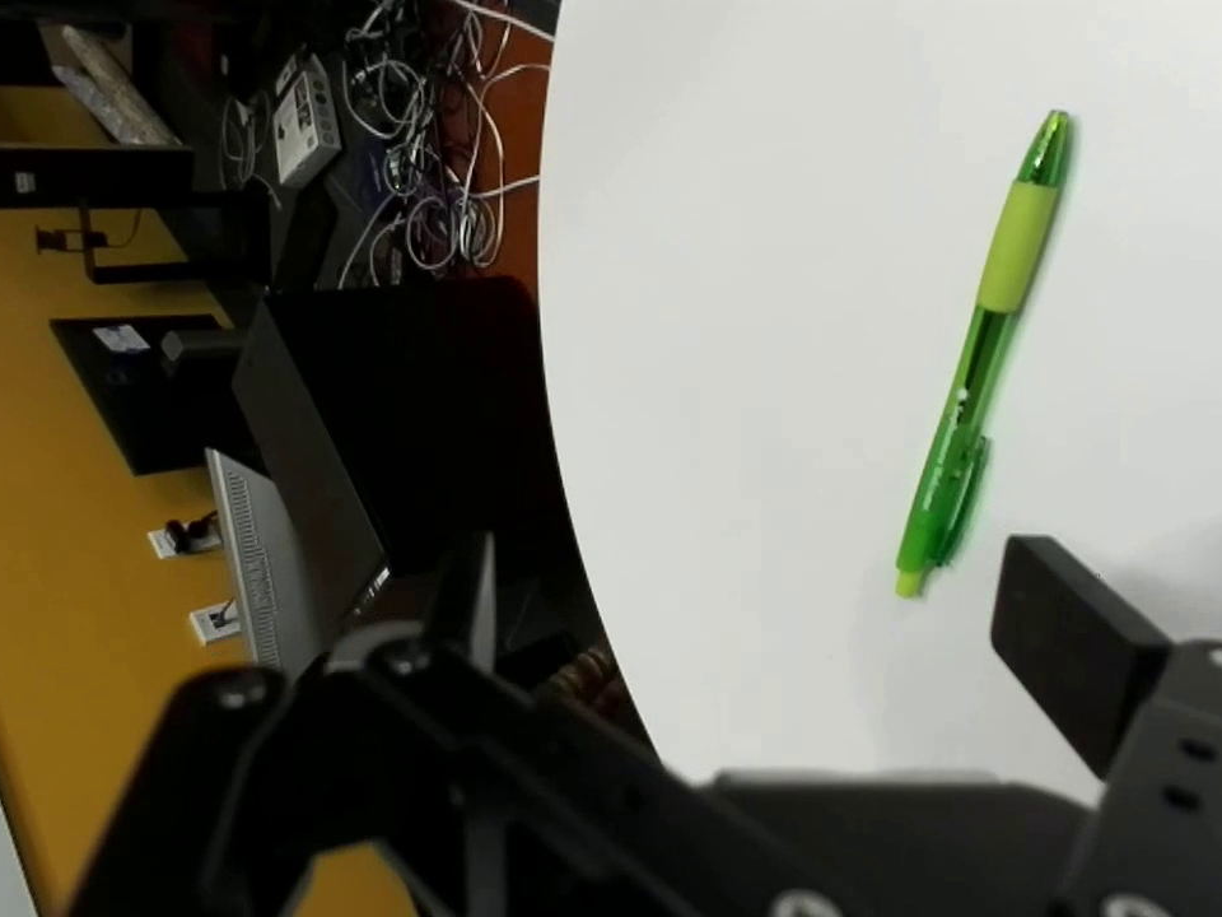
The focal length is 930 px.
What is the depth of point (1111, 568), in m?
0.233
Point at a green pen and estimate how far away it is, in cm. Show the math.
Pixel: (978, 371)
Endpoints: (914, 597), (1062, 112)
Apparent size = sqrt((1062 - 914)^2 + (597 - 112)^2) = 507 px
Real size: about 13.4 cm
Distance = focal length * real size / apparent size = 930 * 13.4 / 507 = 24.6 cm
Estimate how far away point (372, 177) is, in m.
1.944
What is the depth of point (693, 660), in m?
0.351
